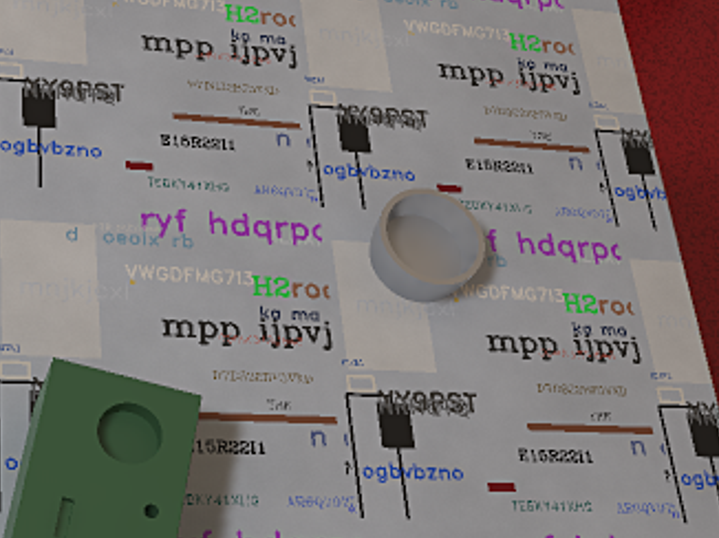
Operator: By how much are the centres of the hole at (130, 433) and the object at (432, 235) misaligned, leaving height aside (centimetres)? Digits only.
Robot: 20.5
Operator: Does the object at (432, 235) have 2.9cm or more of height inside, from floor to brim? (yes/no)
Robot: no
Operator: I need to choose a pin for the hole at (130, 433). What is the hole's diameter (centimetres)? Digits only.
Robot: 2.8
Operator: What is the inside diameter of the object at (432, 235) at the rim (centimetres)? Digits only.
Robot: 4.8
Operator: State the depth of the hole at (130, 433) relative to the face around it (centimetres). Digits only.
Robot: 0.9
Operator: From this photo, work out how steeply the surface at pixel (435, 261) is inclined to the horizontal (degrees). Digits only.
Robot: 0
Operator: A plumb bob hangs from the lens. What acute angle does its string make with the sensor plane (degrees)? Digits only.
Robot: 55
